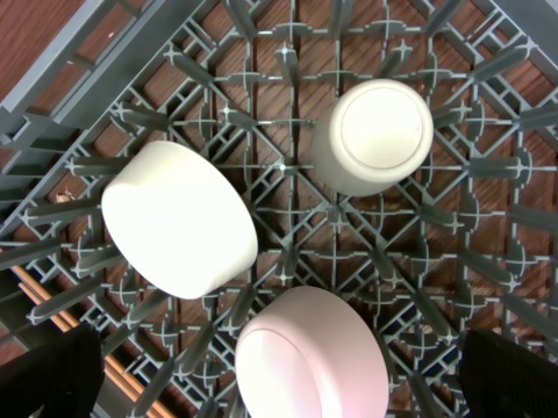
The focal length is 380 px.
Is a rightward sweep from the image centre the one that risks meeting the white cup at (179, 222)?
no
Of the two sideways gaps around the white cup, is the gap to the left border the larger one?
no
